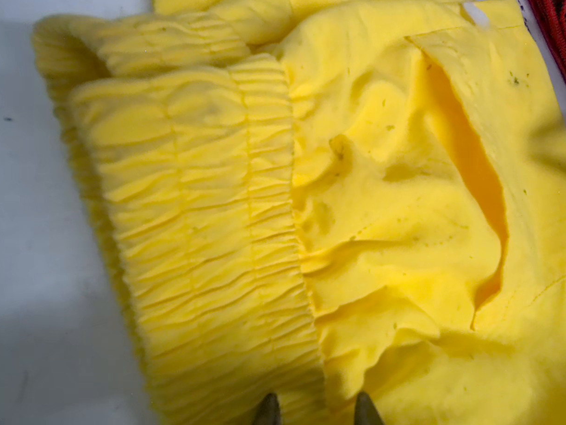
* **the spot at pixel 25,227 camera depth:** 9.6 cm
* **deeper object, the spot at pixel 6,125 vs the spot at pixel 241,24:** the spot at pixel 241,24
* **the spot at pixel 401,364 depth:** 11.4 cm
